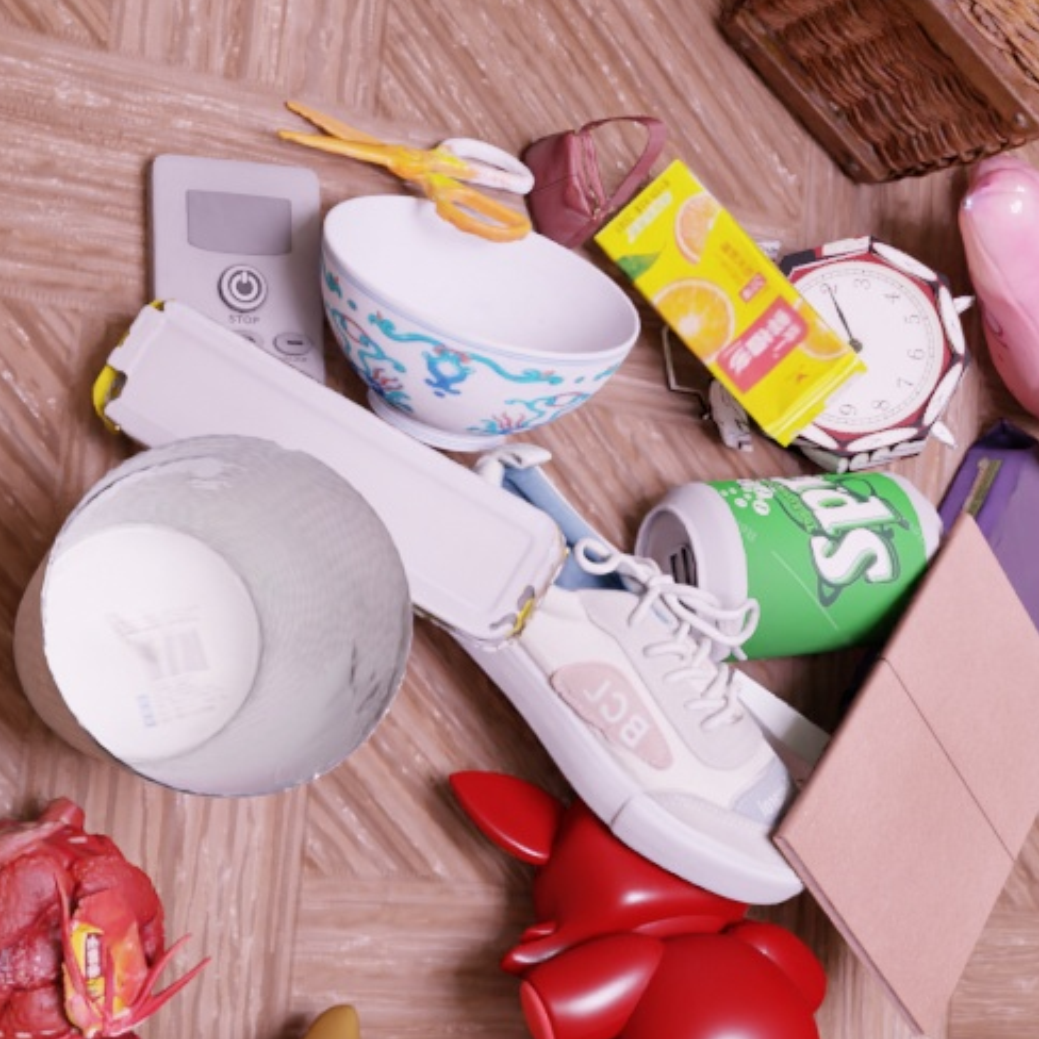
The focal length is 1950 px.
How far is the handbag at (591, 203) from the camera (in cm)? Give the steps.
Opposite edges: (521, 156), (660, 156)
Physical span across the line of sight: about 6.5 cm
Apparent span = 660 - 521 = 139 px
Distance = focal length * physical span / apparent span = 1950 * 6.5 / 139 = 91.2 cm
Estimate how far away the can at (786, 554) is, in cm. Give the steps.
Opposite edges: (633, 552), (940, 535)
Physical span across the line of sight: about 15.1 cm
Apparent span = sqrt((940 - 633)^2 + (552 - 535)^2) = 307 px
Distance = focal length * physical span / apparent span = 1950 * 15.1 / 307 = 95.9 cm
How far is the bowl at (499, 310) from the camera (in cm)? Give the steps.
Opposite edges: (327, 318), (640, 318)
Physical span across the line of sight: about 14.1 cm
Apparent span = 640 - 327 = 313 px
Distance = focal length * physical span / apparent span = 1950 * 14.1 / 313 = 87.8 cm
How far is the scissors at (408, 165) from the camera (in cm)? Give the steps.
Opposite edges: (285, 103), (531, 229)
Physical span across the line of sight: about 12.9 cm
Apparent span = sqrt((531 - 285)^2 + (229 - 103)^2) = 276 px
Distance = focal length * physical span / apparent span = 1950 * 12.9 / 276 = 91.1 cm
